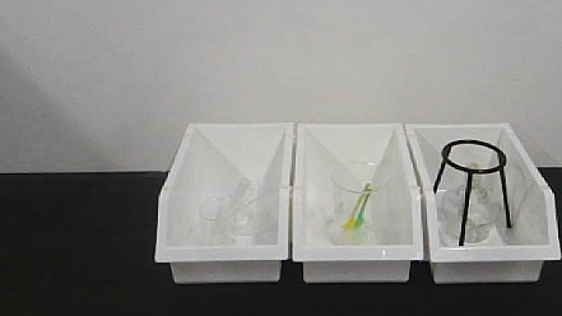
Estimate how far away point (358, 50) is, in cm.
93.9
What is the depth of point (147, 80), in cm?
94.9
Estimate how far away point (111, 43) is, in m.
0.927
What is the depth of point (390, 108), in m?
0.976
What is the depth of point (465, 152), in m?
0.922
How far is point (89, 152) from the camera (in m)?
1.002
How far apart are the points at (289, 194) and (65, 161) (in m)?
0.454
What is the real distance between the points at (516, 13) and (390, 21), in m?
0.185
